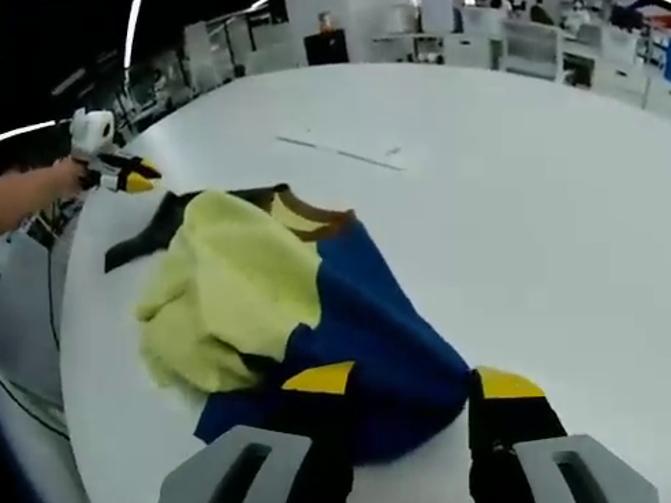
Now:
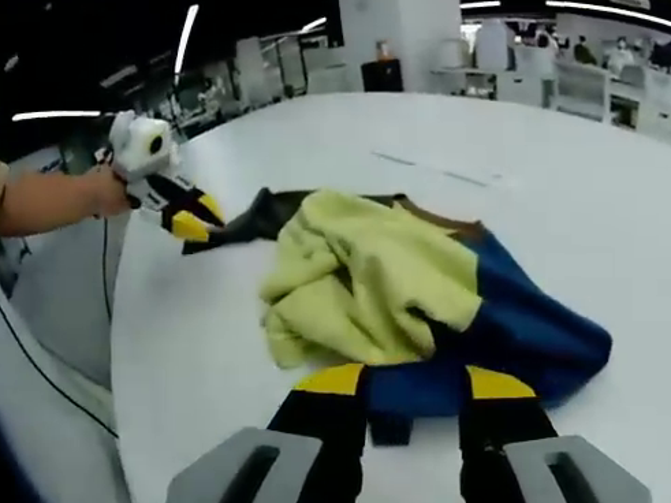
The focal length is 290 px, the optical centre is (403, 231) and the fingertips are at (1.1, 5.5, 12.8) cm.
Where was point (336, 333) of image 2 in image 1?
[180, 356]
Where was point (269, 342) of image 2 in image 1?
[148, 360]
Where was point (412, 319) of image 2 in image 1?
[221, 349]
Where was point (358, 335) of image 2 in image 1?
[200, 359]
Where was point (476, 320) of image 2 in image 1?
[290, 349]
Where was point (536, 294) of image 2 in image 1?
[380, 307]
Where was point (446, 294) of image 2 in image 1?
[254, 320]
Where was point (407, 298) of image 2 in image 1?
[209, 329]
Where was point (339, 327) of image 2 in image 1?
[186, 350]
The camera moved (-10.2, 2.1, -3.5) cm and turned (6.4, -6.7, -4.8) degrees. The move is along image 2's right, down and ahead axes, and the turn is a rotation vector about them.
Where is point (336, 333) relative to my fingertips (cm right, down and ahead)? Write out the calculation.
Same point in image 1: (180, 356)
Lens distortion: too large to triangulate
Depth by eye ≈ 18.8 cm
Right of the camera ≈ -4.6 cm
Down from the camera ≈ 7.0 cm
Offset = (right, down, depth) - fingertips = (-4.6, 7.0, 18.8) - (1.1, 5.5, 12.8) = (-5.7, 1.5, 6.0) cm
Would the fingertips close on that exact spot? no
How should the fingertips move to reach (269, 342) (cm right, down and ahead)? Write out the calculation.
Same point in image 1: (148, 360)
Lens distortion: too large to triangulate
Depth by eye ≈ 20.6 cm
Right of the camera ≈ -10.9 cm
Down from the camera ≈ 9.0 cm
Offset = (right, down, depth) - fingertips = (-10.9, 9.0, 20.6) - (1.1, 5.5, 12.8) = (-12.0, 3.5, 7.8) cm
Would the fingertips close on that exact spot? no
